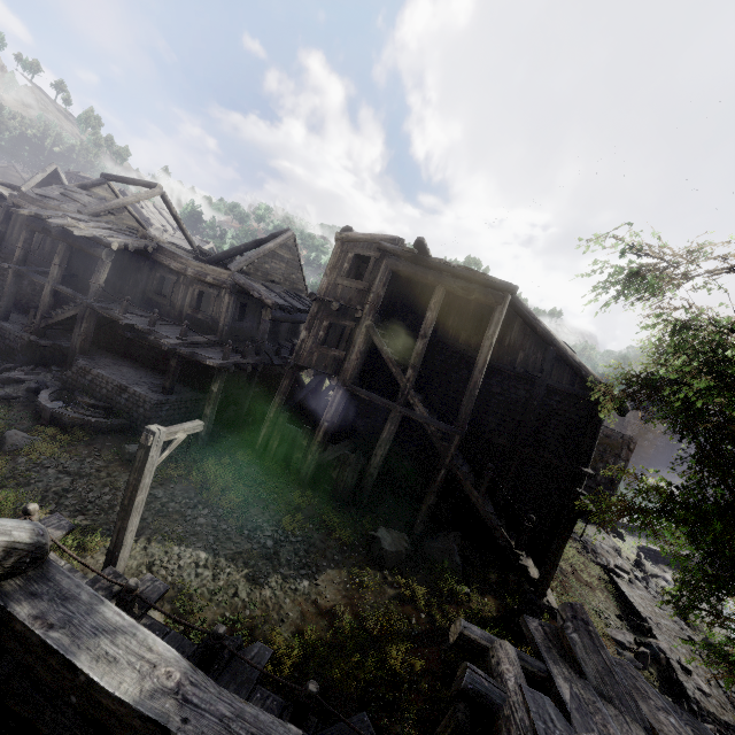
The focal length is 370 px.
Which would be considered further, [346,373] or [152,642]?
[346,373]

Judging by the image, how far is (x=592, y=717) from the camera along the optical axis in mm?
3707

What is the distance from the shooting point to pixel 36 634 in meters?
2.37

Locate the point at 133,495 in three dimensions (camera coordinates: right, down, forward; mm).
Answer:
(-4457, 2442, 7008)

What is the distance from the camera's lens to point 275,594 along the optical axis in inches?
387

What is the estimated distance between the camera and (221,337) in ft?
54.7

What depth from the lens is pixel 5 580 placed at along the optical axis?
2.55 metres

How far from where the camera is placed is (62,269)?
1631 cm

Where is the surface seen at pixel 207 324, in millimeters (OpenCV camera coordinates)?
(-7404, -1990, 16984)

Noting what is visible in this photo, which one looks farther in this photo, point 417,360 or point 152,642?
point 417,360

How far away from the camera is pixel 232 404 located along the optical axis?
18.2m

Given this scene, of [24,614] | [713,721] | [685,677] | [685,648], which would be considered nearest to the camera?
[24,614]

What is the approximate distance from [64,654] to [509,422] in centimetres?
1495

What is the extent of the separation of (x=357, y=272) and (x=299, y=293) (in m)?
7.11

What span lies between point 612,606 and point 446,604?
916 centimetres

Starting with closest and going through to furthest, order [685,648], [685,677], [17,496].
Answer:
[17,496]
[685,677]
[685,648]

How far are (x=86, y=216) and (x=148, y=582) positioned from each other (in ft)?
63.8

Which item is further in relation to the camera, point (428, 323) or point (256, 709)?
point (428, 323)

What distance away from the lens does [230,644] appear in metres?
5.88

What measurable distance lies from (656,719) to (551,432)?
458 inches

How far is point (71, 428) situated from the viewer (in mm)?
12938

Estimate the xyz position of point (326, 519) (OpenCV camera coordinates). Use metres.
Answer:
(-1.43, 5.34, 12.90)

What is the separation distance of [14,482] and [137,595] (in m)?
8.40
